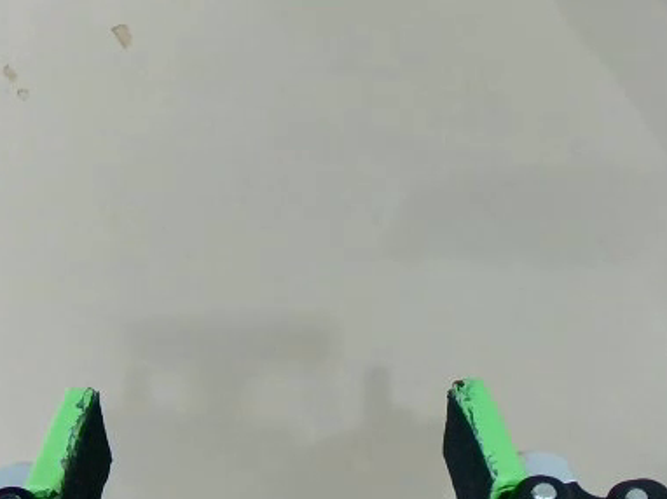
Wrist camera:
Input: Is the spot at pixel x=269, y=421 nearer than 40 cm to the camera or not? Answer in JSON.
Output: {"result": true}
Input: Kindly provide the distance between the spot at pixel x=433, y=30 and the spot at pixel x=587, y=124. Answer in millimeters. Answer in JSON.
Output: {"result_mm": 87}
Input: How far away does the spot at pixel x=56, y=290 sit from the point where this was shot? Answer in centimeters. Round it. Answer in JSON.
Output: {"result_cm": 28}
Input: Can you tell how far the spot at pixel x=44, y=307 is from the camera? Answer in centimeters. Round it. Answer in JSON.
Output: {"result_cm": 28}
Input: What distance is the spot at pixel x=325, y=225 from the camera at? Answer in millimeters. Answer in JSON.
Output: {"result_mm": 279}
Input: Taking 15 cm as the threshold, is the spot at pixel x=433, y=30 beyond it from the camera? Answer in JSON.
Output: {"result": true}
